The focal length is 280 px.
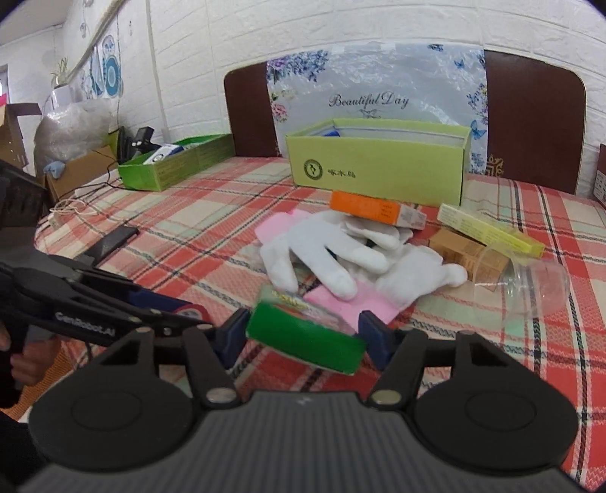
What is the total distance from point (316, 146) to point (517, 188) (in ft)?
1.149

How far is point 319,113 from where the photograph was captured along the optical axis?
0.576 m

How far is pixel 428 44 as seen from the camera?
1.255ft

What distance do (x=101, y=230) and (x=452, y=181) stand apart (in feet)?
2.019

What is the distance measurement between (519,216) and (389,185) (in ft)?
0.656

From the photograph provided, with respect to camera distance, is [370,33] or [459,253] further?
[370,33]

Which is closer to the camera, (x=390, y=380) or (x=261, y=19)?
(x=390, y=380)

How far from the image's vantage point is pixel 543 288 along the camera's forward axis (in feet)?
0.511

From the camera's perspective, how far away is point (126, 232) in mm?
414

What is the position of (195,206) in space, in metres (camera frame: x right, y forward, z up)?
(-0.193, 0.473, 0.074)

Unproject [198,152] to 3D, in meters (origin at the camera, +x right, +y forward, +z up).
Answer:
(-0.272, 0.660, 0.245)

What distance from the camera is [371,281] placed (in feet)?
0.739

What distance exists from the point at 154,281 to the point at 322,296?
0.659 feet

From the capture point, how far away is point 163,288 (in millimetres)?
280

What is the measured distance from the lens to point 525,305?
168 mm

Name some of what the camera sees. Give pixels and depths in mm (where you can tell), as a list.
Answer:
- clear cup [538,284]
- green box [306,339]
- gloves [340,258]: 248 mm

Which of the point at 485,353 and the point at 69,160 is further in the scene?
the point at 69,160

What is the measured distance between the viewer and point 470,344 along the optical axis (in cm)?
7.5
